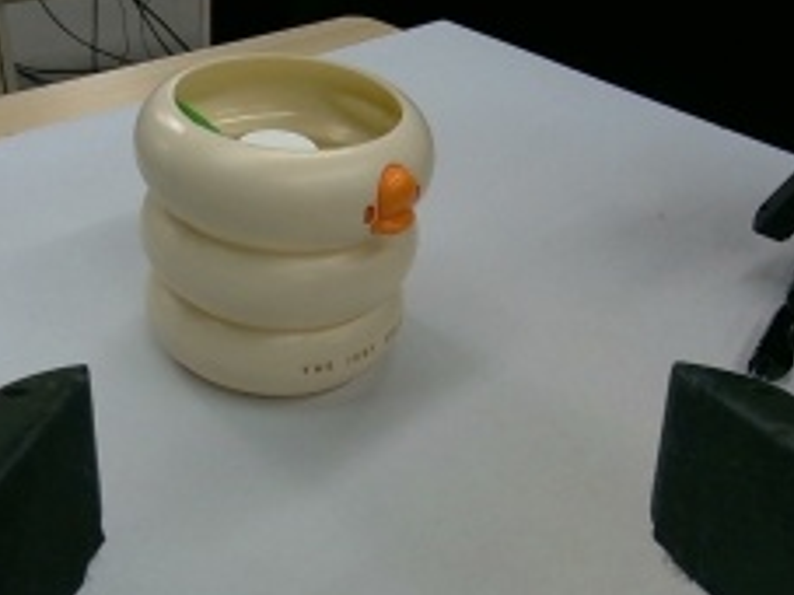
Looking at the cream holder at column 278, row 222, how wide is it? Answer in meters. 0.094 meters
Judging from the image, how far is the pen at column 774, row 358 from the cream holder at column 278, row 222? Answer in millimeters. 229 millimeters
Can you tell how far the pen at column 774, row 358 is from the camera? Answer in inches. 12.6 inches
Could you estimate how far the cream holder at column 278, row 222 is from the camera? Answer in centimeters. 23.0 centimeters
